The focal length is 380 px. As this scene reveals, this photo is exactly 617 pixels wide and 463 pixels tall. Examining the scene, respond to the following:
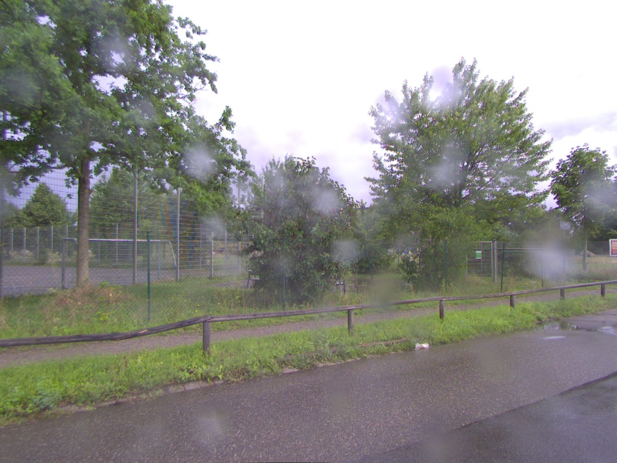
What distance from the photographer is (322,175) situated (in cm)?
1086

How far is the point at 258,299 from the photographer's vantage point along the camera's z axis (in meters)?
10.4

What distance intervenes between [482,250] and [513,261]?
5.48 feet

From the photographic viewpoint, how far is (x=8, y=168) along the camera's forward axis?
859 cm

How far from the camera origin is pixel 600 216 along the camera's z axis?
71.5ft

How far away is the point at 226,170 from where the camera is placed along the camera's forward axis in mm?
12289

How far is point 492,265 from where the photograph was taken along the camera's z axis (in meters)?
18.4

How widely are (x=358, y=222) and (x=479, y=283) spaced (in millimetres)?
8347

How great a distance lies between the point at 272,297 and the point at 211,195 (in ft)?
10.8

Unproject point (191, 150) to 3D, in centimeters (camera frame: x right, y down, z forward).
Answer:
(-324, -217, 1040)

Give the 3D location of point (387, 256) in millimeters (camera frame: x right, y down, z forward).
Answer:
(4951, 1534, 24294)

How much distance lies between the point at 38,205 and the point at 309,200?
155ft

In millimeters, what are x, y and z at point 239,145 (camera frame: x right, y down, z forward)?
(-2447, -2909, 13350)

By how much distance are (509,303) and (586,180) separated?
50.9ft

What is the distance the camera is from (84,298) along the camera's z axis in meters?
9.55

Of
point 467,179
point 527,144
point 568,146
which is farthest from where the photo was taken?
point 568,146

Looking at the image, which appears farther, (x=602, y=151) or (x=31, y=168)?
(x=602, y=151)

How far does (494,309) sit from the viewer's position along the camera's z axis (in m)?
8.51

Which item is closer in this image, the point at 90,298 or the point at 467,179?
the point at 90,298

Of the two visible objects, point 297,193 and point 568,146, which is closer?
point 297,193

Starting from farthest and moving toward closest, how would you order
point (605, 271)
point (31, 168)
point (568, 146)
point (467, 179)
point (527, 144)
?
point (568, 146), point (605, 271), point (467, 179), point (527, 144), point (31, 168)

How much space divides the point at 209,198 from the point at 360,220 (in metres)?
14.2

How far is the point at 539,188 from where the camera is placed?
16.5 metres
